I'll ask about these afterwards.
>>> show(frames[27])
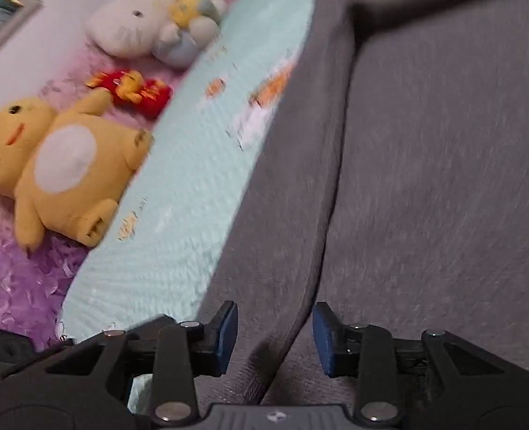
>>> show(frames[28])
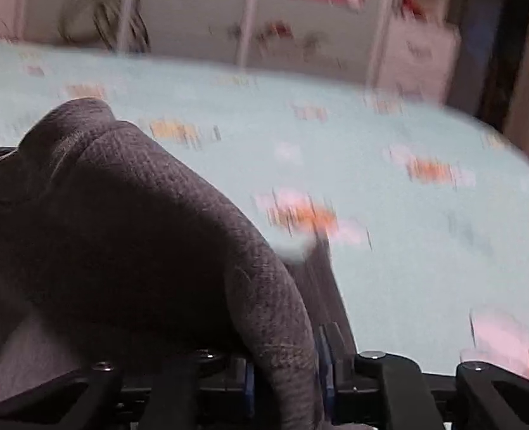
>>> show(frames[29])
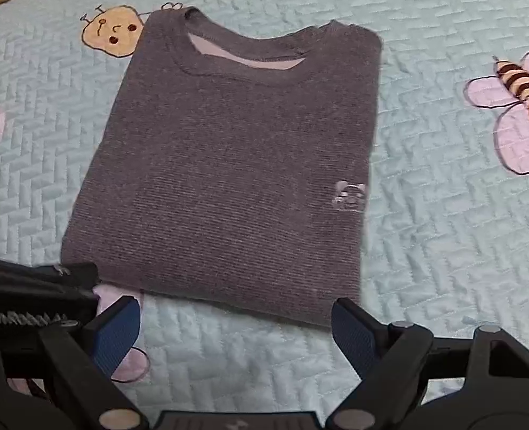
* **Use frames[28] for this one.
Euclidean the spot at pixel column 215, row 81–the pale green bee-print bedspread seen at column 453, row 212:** 85.8cm
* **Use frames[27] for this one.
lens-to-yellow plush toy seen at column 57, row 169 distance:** 93.5cm
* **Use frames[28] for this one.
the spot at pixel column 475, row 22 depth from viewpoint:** 342.9cm
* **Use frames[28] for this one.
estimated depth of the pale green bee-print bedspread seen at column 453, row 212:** 64.1cm
